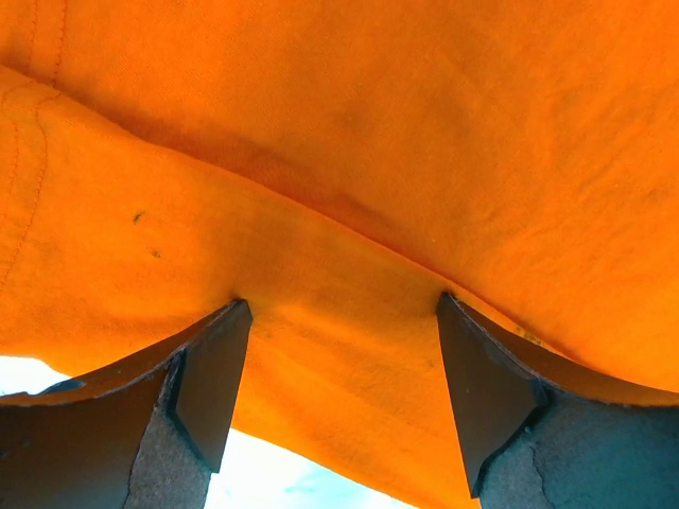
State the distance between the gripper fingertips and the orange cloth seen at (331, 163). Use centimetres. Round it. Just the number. 5
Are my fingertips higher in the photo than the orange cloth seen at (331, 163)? no
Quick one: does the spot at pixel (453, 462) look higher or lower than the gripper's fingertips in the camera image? lower
